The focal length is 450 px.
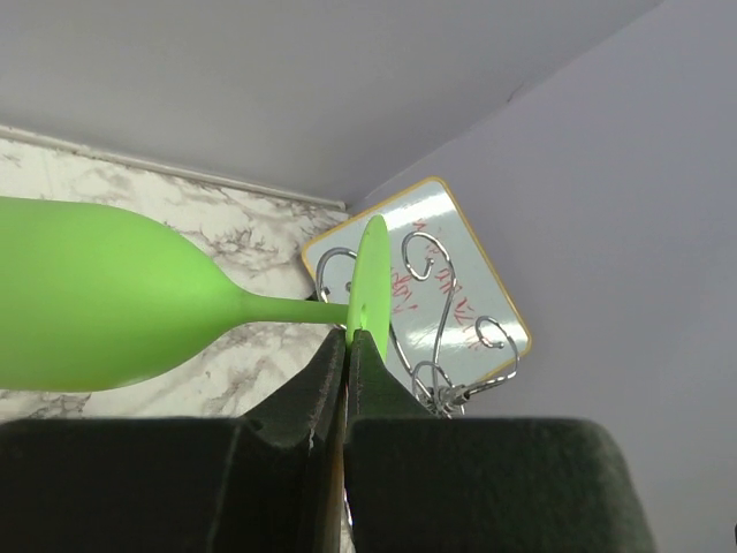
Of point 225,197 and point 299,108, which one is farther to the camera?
point 225,197

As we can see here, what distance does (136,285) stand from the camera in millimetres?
145

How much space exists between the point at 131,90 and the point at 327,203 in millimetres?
472

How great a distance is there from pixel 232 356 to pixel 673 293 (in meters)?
0.660

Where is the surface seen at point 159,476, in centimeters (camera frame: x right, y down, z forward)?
(-1.5, 1.3, 3.1)

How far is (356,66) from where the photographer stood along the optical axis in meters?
0.584

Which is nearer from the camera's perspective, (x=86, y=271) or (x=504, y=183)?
(x=86, y=271)

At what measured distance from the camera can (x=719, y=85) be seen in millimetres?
651

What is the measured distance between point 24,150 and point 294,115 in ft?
1.058

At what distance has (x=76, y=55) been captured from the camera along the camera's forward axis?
43.0cm

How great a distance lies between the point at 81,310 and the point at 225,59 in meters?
0.444

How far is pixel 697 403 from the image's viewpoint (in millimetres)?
676

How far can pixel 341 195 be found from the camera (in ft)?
3.129

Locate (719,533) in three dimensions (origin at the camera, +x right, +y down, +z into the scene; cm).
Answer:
(51.7, 37.6, 66.8)

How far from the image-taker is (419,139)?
846mm

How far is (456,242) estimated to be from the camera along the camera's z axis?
30.67 inches

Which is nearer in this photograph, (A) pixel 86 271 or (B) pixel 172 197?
(A) pixel 86 271
